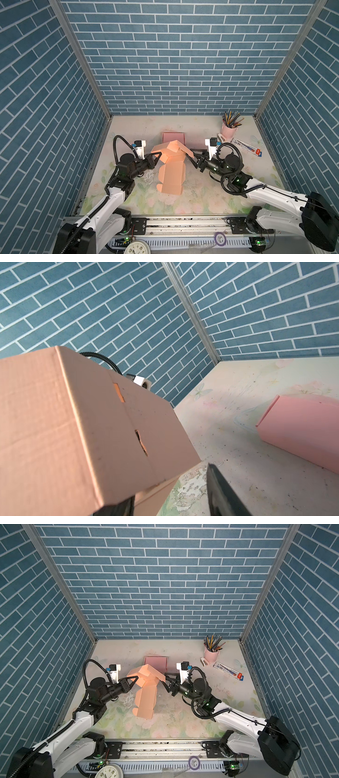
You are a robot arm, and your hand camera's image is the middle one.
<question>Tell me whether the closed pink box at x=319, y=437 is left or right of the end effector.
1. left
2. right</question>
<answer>2</answer>
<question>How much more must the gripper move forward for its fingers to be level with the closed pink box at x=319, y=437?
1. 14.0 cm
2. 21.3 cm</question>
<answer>1</answer>
